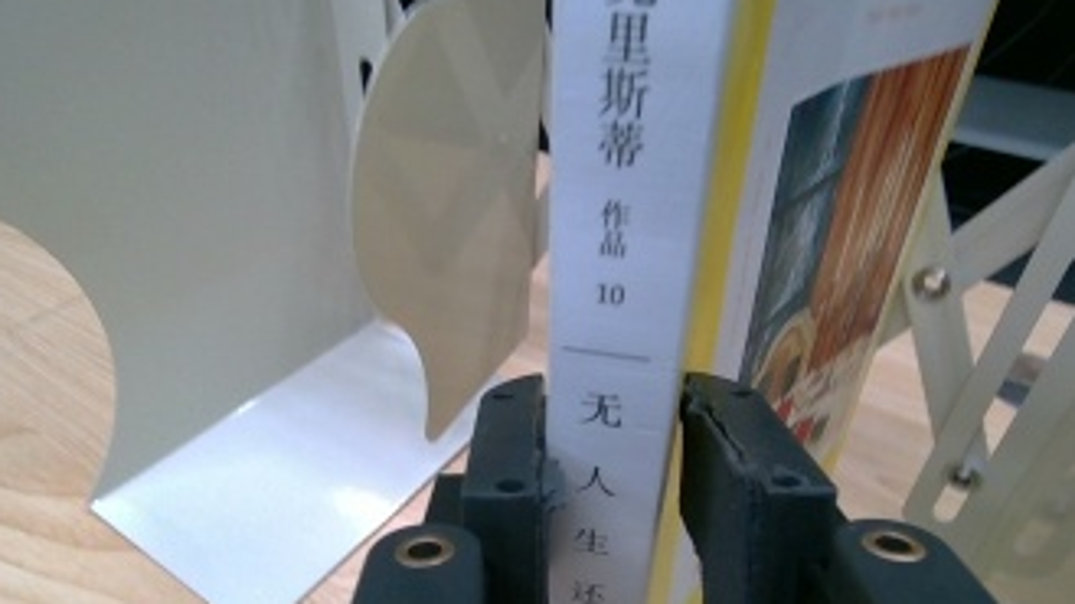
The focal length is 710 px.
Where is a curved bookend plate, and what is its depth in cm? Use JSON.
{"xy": [125, 112], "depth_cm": 20.1}
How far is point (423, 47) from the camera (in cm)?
18.3
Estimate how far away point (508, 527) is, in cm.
7.3
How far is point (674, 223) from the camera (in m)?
0.070
